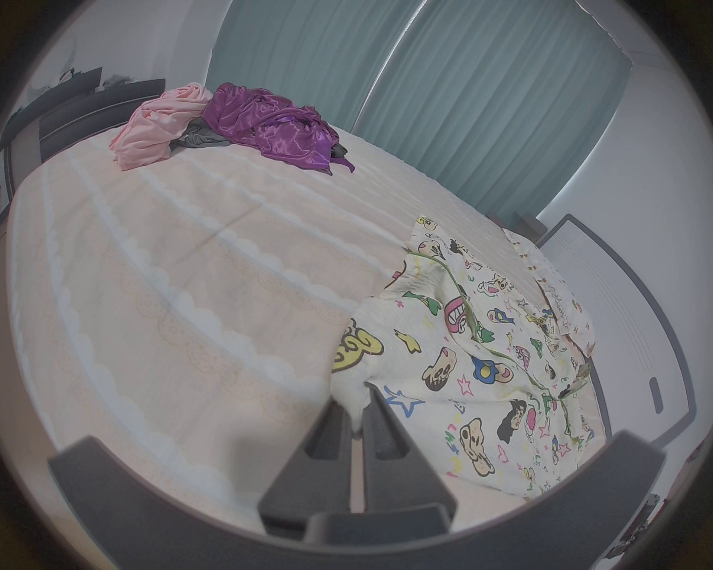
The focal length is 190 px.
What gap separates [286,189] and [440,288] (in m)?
0.25

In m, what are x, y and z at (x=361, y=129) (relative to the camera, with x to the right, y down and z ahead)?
(0.048, -1.152, 1.181)

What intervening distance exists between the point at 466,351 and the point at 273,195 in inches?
11.73

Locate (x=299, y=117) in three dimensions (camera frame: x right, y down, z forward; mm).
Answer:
(-122, -370, 329)

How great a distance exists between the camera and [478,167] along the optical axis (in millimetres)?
1140

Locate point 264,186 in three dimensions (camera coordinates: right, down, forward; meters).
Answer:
(-0.130, -0.142, 0.241)

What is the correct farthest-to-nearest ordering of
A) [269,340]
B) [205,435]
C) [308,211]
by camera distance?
[308,211] > [269,340] > [205,435]

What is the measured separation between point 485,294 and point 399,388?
0.28 m

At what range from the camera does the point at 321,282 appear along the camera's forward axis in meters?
0.17

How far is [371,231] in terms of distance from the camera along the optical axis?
0.888ft

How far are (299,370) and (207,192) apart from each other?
0.23 metres

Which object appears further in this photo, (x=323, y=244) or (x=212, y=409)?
(x=323, y=244)

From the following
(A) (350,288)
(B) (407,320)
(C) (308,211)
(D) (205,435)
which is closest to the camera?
(D) (205,435)

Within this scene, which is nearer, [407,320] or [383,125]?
[407,320]

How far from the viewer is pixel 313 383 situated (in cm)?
11.4

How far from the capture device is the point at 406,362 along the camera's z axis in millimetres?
122

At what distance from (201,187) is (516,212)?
6.519 ft

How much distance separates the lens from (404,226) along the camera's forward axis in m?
0.33

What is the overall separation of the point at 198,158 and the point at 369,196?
12.64 inches

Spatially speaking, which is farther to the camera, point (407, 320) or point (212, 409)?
point (407, 320)

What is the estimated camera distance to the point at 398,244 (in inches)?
10.86

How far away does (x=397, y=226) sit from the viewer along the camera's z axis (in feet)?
1.04

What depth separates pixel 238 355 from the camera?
0.11 m
